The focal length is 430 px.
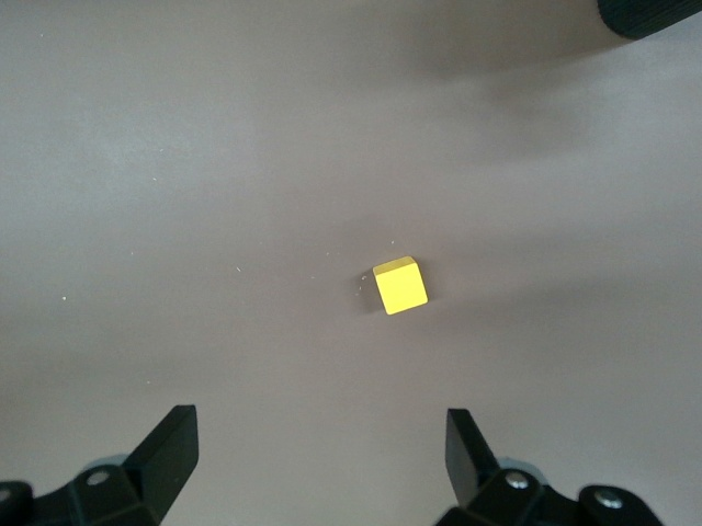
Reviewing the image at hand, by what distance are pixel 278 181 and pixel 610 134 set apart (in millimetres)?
396

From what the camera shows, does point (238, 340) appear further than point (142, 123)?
Yes

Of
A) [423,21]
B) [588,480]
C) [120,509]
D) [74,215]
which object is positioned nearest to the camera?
[120,509]

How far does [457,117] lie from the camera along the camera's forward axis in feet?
1.60

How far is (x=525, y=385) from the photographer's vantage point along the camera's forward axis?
56.1 centimetres

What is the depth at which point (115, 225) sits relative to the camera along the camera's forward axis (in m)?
0.50

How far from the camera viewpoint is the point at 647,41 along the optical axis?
47.7 centimetres

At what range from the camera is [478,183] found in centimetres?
50.5

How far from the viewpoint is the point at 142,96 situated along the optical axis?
1.561ft

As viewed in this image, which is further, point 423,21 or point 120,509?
point 423,21

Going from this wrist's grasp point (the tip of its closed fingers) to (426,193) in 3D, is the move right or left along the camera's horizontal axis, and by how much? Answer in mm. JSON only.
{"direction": "right", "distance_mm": 97}

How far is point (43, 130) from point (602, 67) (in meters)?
0.64

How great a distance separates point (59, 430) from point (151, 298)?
0.23 m

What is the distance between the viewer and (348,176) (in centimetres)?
50.0

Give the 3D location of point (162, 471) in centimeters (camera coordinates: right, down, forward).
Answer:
(-5.5, 6.0, 12.2)

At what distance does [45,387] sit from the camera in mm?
544

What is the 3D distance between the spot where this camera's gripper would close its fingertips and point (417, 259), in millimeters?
376

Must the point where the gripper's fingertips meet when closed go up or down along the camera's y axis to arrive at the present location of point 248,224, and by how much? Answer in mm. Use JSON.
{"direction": "up", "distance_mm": 108}

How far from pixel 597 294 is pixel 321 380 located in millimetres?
370

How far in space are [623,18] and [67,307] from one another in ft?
2.36

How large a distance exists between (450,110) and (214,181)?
0.29 m

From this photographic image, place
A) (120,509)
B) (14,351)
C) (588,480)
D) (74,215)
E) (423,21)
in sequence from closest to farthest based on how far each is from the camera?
(120,509), (423,21), (74,215), (14,351), (588,480)

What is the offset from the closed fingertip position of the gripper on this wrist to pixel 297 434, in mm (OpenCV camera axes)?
(-64, 168, 403)

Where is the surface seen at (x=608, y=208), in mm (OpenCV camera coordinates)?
(311, -68, 515)

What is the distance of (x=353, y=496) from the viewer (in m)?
0.59

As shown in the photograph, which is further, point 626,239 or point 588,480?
point 588,480

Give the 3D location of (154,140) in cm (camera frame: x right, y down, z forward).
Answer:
(-23.0, -14.3, 48.6)
